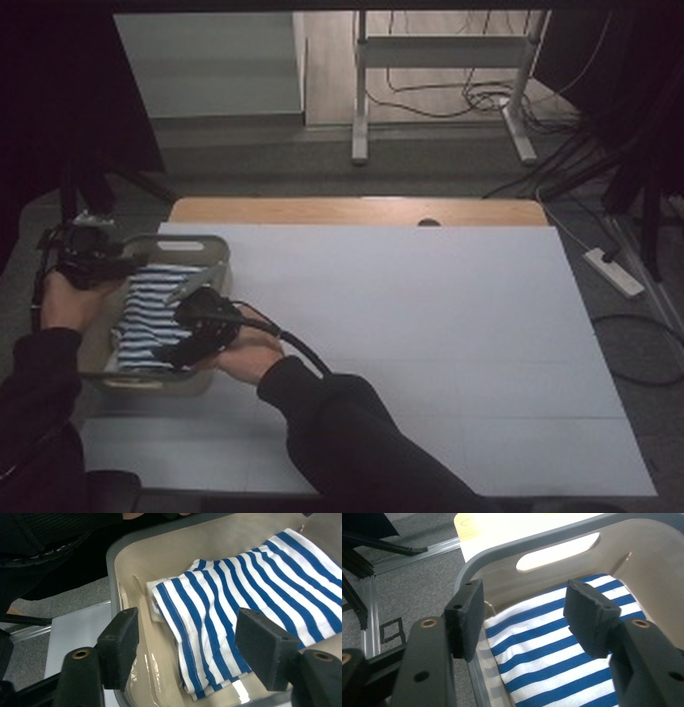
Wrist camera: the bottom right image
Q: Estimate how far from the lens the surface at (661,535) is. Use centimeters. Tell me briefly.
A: The estimated depth of the surface at (661,535) from the camera is 15.3 cm.
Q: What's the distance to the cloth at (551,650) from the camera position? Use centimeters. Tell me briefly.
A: The camera is separated from the cloth at (551,650) by 16.2 cm.
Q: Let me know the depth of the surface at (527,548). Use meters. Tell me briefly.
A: The distance between the lens and the surface at (527,548) is 0.141 m.
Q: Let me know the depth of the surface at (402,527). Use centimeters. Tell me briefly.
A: The surface at (402,527) is at a depth of 125.0 cm.
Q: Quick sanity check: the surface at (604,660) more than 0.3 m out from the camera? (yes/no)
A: No.
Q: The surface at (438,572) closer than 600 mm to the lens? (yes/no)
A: No.
